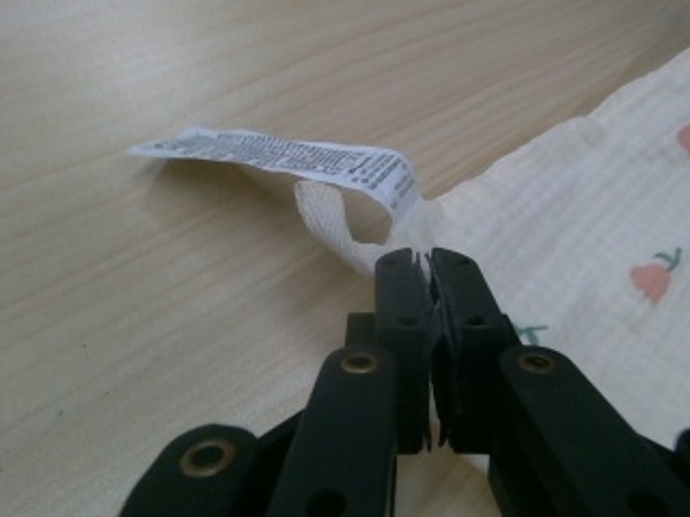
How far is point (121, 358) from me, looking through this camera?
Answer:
12.1 centimetres
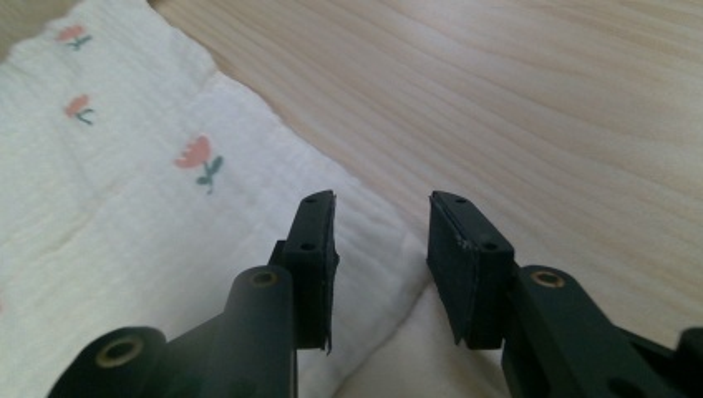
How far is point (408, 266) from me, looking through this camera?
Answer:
11.0 centimetres
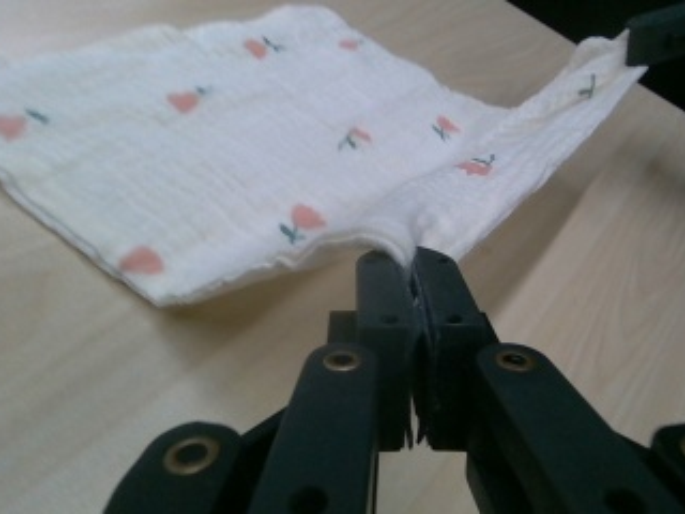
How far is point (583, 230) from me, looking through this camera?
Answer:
28.0 centimetres
